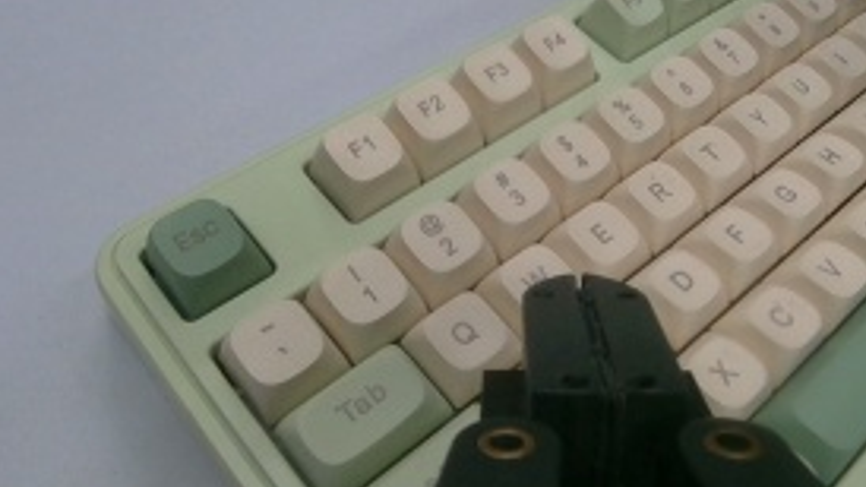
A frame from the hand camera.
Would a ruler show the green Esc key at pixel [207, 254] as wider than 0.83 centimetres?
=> yes
